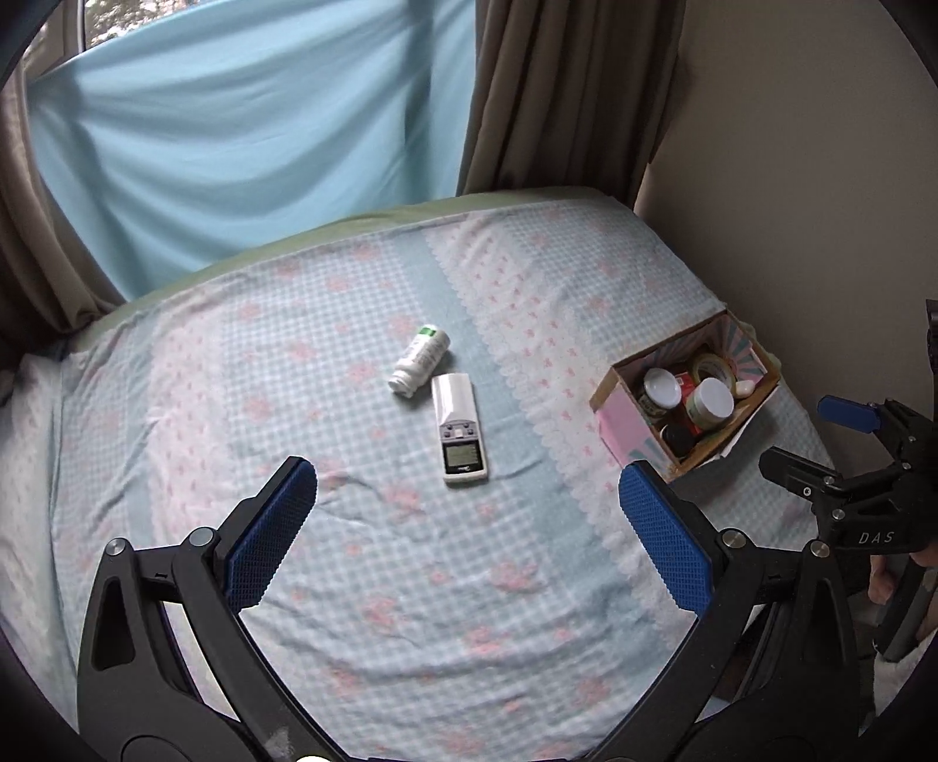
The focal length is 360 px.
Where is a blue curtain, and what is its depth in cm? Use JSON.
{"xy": [234, 146], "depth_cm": 64.2}
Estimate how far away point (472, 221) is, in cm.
75.1
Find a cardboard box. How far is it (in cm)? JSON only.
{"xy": [621, 419], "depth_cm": 45.0}
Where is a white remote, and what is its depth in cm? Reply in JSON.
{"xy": [459, 427], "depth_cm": 47.5}
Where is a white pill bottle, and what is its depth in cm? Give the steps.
Location: (420, 359)
Opposite edges: (396, 395), (439, 331)
Size in the image = √((439 - 396)² + (395 - 331)²) = 77 px
Actual size ≈ 11.1 cm
Distance from the camera = focal length · actual size / size in the image = 360 · 11.1 / 77 = 51.9 cm
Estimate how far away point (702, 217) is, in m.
0.822
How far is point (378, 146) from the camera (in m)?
0.847
